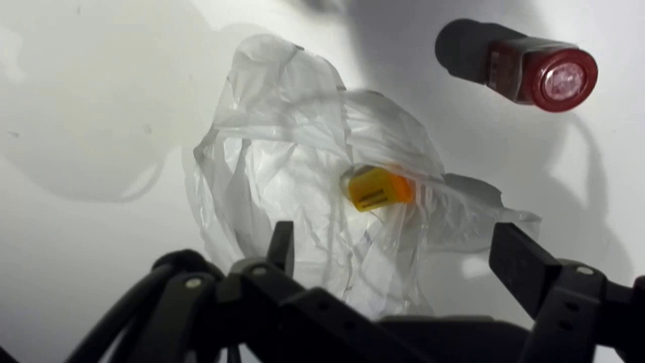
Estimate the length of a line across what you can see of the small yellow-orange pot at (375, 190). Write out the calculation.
True span: about 6.6 cm
Edge pixels: (348, 193), (408, 181)
Apparent span = sqrt((408 - 348)^2 + (193 - 181)^2) = 61 px
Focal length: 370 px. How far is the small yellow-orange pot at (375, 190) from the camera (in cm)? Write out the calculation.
Distance = focal length * true span / apparent span = 370 * 6.6 / 61 = 40.0 cm
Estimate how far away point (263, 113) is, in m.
0.31
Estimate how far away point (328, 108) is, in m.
0.32
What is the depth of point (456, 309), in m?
0.50
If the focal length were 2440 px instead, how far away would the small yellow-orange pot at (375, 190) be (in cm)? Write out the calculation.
Distance = focal length * true span / apparent span = 2440 * 6.6 / 61 = 264.0 cm
